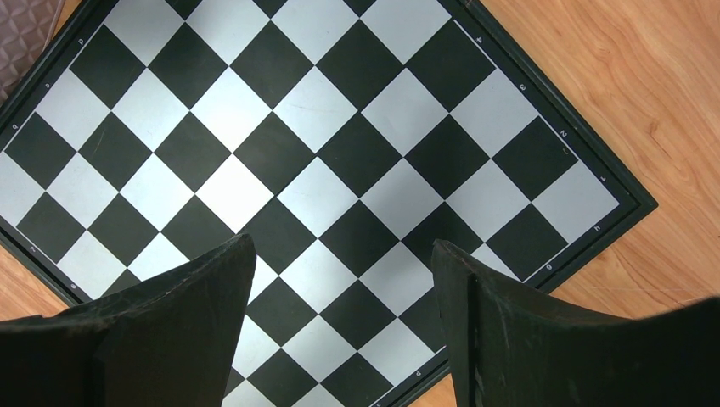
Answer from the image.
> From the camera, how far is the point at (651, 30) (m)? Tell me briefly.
About 0.210 m.
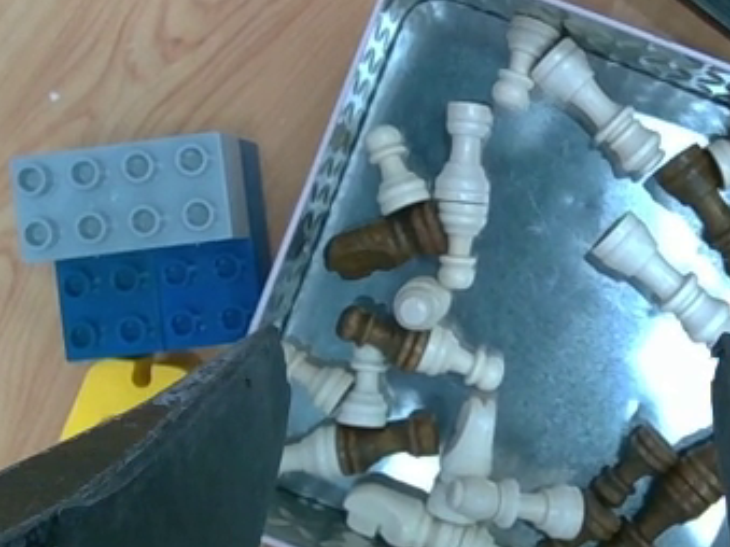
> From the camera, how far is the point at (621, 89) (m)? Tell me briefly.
About 0.291 m.
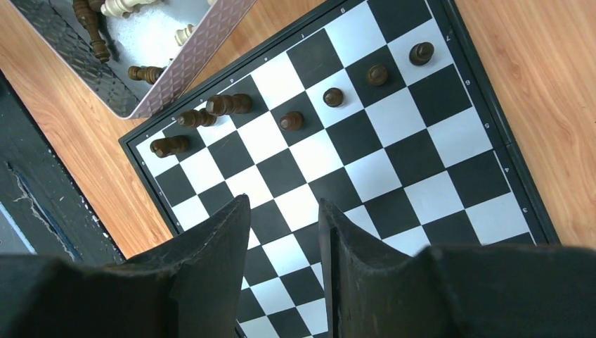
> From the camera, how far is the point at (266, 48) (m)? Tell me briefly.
About 0.248 m.
